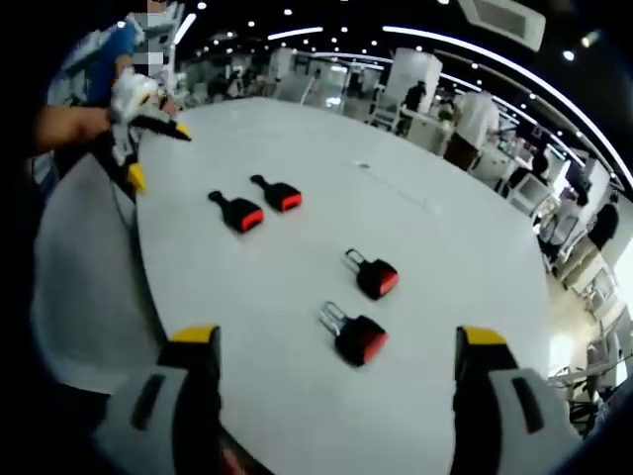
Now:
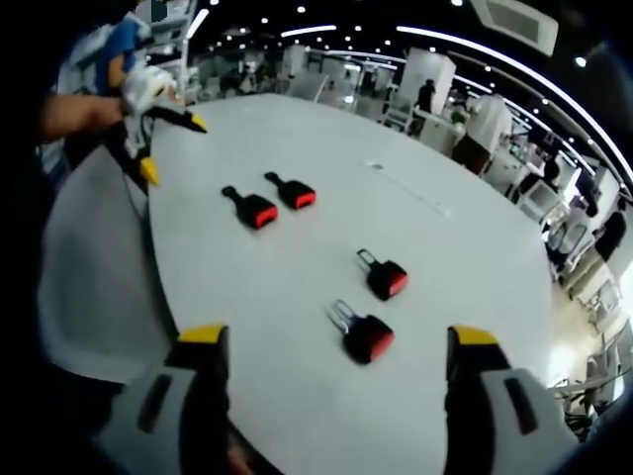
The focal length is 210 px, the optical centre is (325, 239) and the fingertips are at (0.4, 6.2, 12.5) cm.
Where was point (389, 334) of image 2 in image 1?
[381, 335]
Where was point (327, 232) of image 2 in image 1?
[314, 233]
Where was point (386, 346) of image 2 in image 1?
[379, 347]
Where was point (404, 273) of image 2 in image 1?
[394, 272]
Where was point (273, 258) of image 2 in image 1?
[260, 262]
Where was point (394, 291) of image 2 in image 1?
[384, 290]
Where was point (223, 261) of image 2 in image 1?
[210, 266]
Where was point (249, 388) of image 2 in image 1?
[242, 392]
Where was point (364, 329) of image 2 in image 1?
[356, 330]
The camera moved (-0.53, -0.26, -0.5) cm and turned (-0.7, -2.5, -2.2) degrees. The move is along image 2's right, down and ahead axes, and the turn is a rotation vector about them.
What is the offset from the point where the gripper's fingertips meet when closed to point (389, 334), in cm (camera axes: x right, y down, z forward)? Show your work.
Same point in image 1: (381, 335)
Lens distortion: too large to triangulate
Depth by eye ≈ 22.5 cm
Right of the camera ≈ 7.7 cm
Down from the camera ≈ 11.4 cm
From the fingertips = (right, down, depth) − fingertips = (7.7, 11.4, 22.5) − (0.4, 6.2, 12.5) = (7.3, 5.2, 10.0) cm
Between the fingers? no
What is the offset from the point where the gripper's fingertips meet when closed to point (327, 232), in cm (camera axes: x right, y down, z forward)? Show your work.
Same point in image 1: (314, 233)
Lens distortion: small
Corrected for the turn = (314, 233) rotated by (0.7, 2.5, 2.2) degrees = (323, 230)
Shift in x = 323 − 327 = -4 px, too small to triangulate
Depth by eye ≈ 37.2 cm
Right of the camera ≈ 0.5 cm
Down from the camera ≈ -1.4 cm
From the fingertips = (right, down, depth) − fingertips = (0.5, -1.4, 37.2) − (0.4, 6.2, 12.5) = (0.1, -7.6, 24.7) cm
Between the fingers? no
